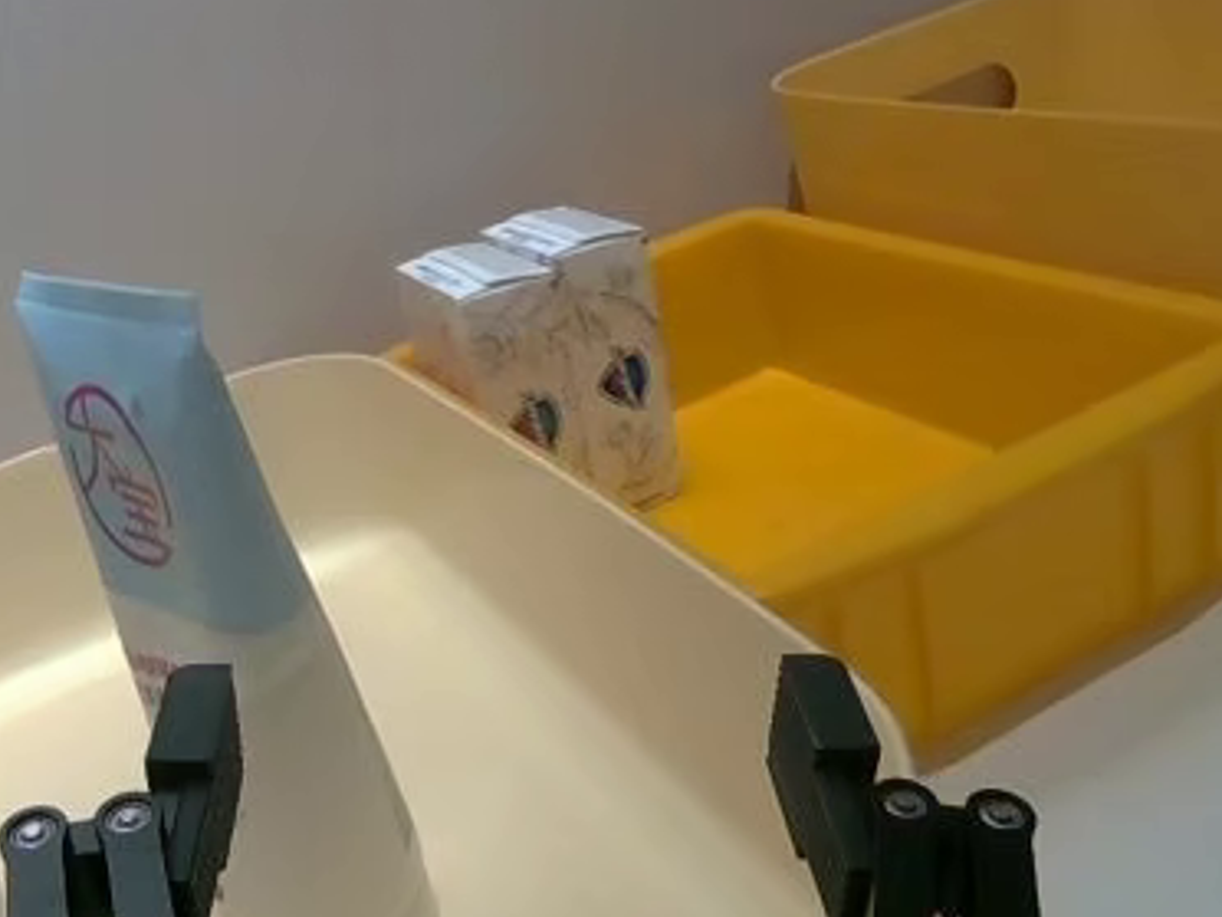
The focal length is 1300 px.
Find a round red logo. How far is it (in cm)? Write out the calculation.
Pixel: (119, 484)
Opposite edges: (69, 391), (163, 561)
Size in pixels = sqrt((163 - 69)**2 + (561 - 391)**2) = 194 px
True size ~ 3.8 cm
Distance = focal length * true size / size in pixels = 1300 * 3.8 / 194 = 25.5 cm
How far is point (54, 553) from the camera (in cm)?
46.7
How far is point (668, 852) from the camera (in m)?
0.318
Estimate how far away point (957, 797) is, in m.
0.311
